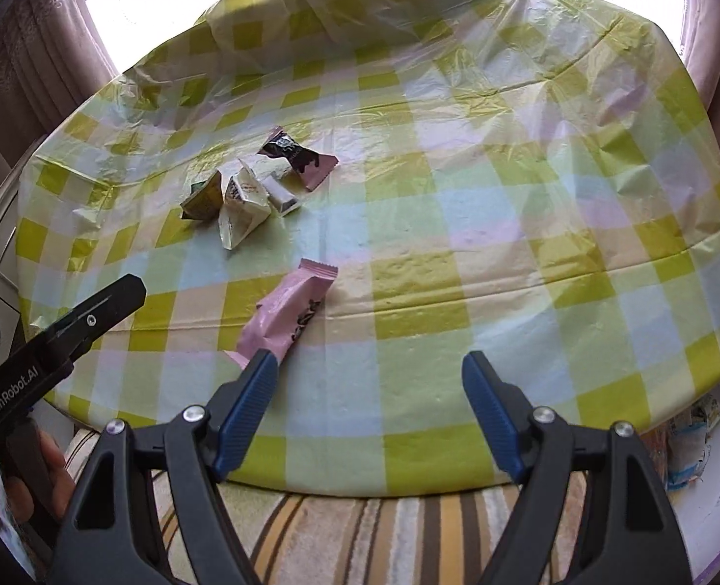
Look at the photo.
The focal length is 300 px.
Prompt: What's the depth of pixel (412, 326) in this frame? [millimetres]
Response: approx. 175 mm

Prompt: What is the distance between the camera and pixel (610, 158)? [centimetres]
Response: approx. 19 cm

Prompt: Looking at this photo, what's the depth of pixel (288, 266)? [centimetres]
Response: approx. 21 cm

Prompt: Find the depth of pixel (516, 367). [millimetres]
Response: approx. 150 mm

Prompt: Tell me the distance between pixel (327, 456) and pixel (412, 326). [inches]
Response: approx. 4 in

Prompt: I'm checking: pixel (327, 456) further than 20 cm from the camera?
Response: no

